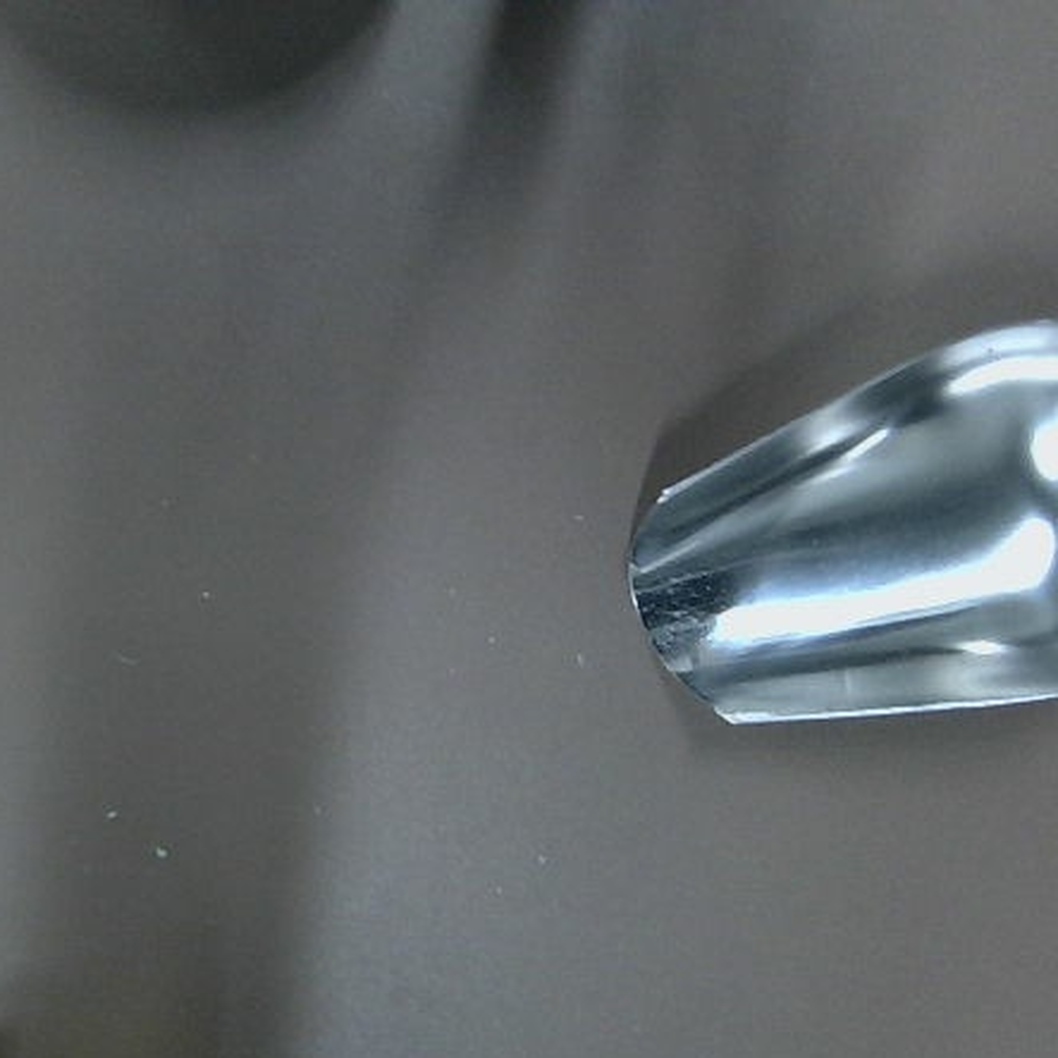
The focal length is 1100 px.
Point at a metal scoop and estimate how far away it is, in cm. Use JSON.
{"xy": [920, 548], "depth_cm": 29.8}
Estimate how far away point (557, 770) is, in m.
0.332
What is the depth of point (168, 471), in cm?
33.1
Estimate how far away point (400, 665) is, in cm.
33.2
